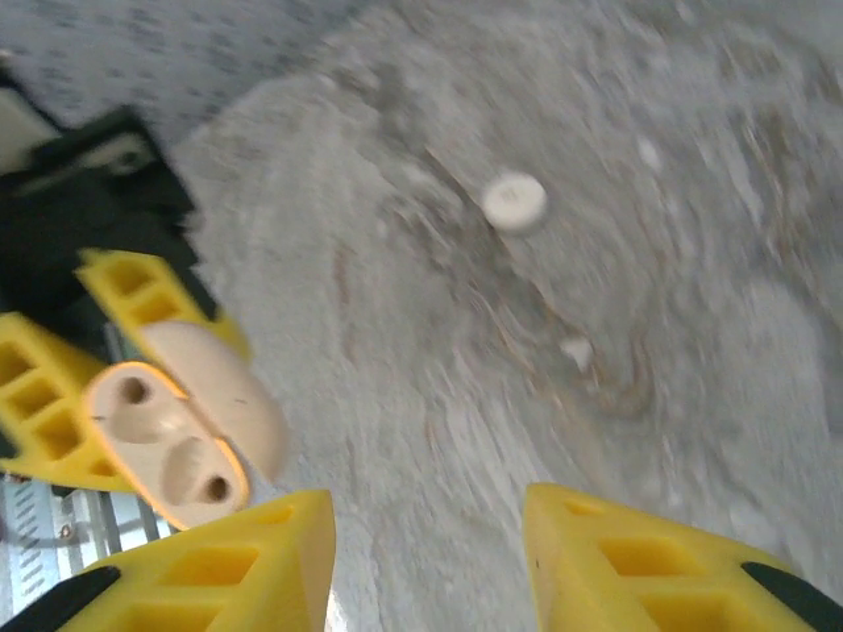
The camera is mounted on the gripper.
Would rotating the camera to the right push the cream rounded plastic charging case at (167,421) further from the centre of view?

yes

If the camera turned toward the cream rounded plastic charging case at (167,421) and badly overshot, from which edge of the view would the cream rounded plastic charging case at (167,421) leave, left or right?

right

